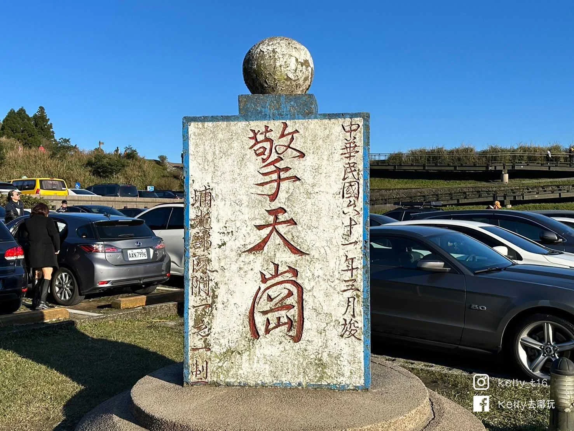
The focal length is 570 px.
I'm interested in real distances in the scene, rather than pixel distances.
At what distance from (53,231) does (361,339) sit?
5.85 meters

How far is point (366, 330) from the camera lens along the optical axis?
3.97 m

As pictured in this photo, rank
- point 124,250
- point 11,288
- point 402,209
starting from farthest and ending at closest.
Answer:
1. point 402,209
2. point 124,250
3. point 11,288

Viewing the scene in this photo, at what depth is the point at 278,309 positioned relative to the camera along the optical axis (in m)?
4.04

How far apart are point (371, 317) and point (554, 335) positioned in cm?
196

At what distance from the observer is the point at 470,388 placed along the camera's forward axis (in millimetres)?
5309

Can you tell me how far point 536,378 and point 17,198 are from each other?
39.8ft

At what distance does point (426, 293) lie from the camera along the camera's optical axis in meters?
6.29

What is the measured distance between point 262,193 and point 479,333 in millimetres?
3143

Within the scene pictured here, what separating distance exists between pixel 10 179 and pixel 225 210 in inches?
1353

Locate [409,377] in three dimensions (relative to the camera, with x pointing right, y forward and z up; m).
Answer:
(0.94, 4.38, -1.24)

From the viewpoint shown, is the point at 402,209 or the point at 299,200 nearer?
the point at 299,200

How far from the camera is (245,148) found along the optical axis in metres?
4.12

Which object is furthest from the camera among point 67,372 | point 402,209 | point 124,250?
point 402,209

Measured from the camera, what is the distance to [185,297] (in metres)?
4.10

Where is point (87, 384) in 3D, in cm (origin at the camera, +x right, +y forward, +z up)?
(-182, 523, -154)

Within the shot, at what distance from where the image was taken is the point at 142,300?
8.93 m

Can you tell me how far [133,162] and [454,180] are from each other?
86.1 ft

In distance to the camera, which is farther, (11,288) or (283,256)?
(11,288)

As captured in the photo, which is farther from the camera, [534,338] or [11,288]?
[11,288]

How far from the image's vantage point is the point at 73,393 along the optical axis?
196 inches

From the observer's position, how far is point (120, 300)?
873 cm

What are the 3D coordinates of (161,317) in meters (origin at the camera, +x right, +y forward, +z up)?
(-1.85, 8.45, -1.51)
